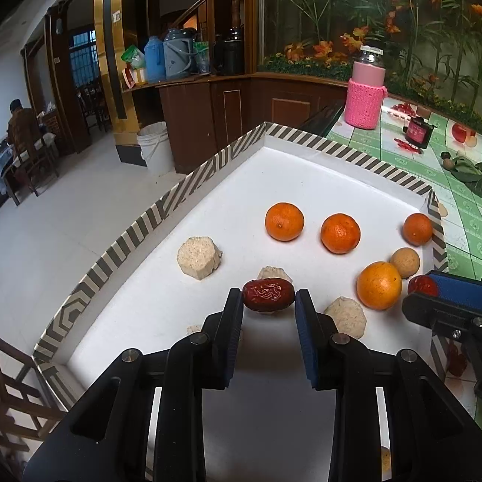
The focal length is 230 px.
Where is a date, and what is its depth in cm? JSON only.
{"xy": [267, 295], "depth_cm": 11.9}
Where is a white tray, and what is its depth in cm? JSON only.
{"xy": [273, 424], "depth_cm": 10.1}
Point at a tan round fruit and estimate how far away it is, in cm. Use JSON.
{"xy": [405, 260], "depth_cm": 15.9}
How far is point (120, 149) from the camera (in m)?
1.750
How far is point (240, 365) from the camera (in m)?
0.124
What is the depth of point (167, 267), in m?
0.160
